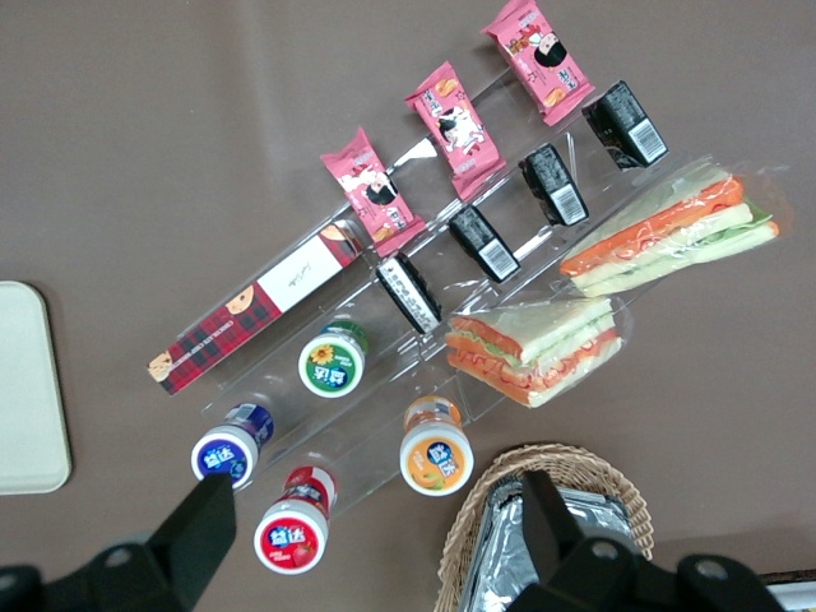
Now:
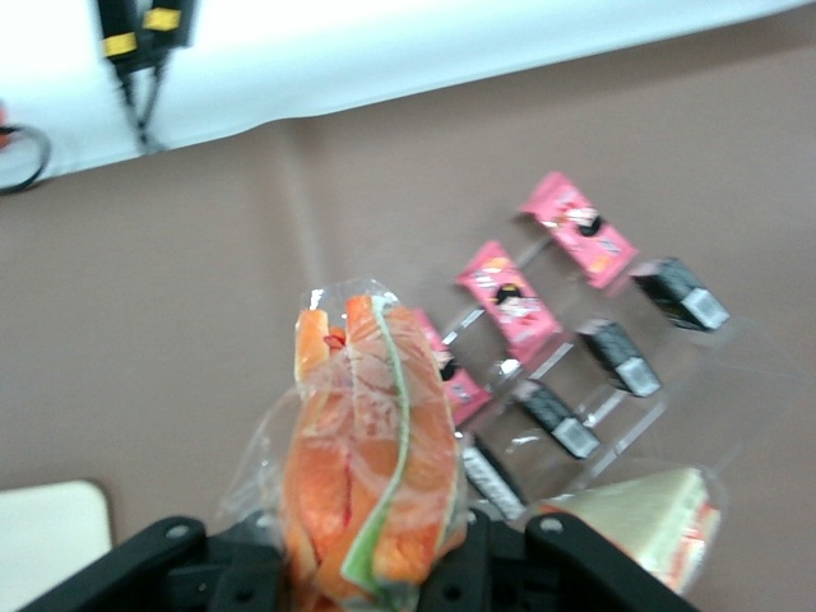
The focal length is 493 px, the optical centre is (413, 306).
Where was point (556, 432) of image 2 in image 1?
[480, 252]
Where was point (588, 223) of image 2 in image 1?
[547, 51]
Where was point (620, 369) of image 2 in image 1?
[550, 195]
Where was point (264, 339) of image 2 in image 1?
[206, 154]
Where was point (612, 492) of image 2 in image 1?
[522, 307]
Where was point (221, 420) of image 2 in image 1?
[159, 233]
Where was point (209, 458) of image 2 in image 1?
[147, 270]
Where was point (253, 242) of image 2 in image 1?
[196, 46]
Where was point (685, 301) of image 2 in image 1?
[625, 131]
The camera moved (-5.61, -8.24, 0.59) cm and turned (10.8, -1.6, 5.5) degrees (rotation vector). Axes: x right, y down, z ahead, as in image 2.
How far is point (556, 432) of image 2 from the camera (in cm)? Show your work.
Match in image 1: (480, 252)
Lens distortion: small
Without the rotation = (480, 252) rotated by (-10.8, 1.6, -5.5) degrees = (493, 338)
Shift in y = 338 - 432 = -94 px
Pixels from centre = 338 - 306 = 32 px
Depth = (focal length * move down - pixels from centre * move ahead) / shift = (493 * (-8.24) - 32 * 0.59) / (-94) = (-4062.32 - 18.88) / (-94) = -4081.2 / (-94) = 43.4 cm
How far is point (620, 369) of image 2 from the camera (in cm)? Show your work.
Match in image 1: (550, 195)
Lens distortion: small
Without the rotation = (550, 195) rotated by (-10.8, 1.6, -5.5) degrees = (554, 276)
Shift in y = 276 - 369 = -93 px
Pixels from centre = 276 - 306 = -30 px
Depth = (focal length * move down - pixels from centre * move ahead) / shift = (493 * (-8.24) - (-30) * 0.59) / (-93) = (-4062.32 - (-17.7)) / (-93) = -4044.62 / (-93) = 43.5 cm
